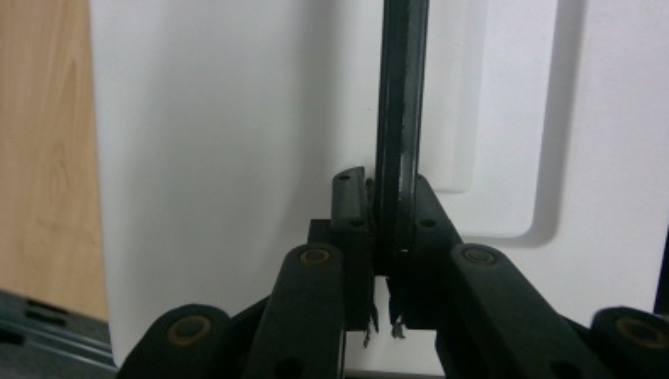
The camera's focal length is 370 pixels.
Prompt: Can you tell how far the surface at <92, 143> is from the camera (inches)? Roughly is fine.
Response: 13 inches

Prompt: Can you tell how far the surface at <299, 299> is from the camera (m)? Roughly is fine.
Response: 0.06 metres

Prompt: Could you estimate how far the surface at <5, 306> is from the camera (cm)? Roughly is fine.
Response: 101 centimetres

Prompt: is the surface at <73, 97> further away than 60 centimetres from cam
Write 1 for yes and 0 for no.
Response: 0

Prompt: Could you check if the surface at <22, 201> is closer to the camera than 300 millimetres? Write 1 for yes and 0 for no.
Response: 0

